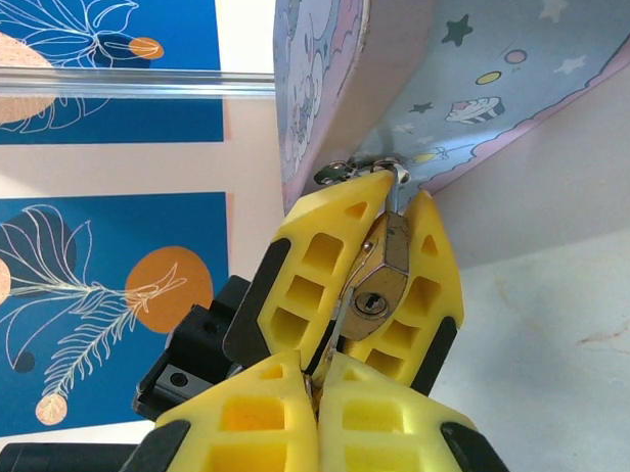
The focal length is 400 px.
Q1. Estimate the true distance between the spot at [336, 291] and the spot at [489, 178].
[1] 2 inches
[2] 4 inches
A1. 2

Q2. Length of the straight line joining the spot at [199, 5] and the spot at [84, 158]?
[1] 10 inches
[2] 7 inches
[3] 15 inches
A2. 3

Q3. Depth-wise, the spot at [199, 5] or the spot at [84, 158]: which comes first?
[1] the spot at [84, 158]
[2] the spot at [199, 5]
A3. 2

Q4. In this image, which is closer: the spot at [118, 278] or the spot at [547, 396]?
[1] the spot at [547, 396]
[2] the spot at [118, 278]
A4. 1

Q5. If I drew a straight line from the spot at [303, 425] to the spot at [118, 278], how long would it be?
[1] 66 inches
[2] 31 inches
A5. 2

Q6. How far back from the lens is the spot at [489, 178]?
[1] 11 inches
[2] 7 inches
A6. 2

